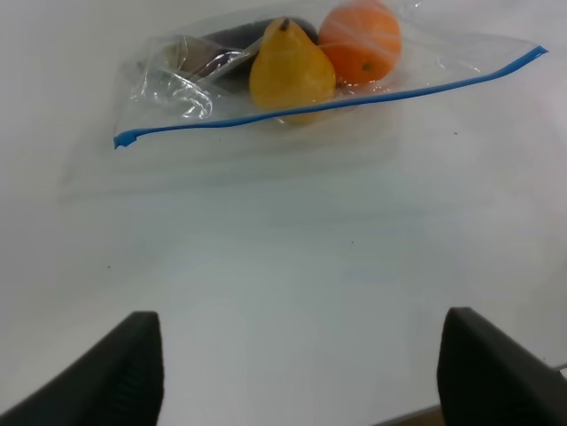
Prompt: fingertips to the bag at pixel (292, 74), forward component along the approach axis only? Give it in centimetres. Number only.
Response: 35.2

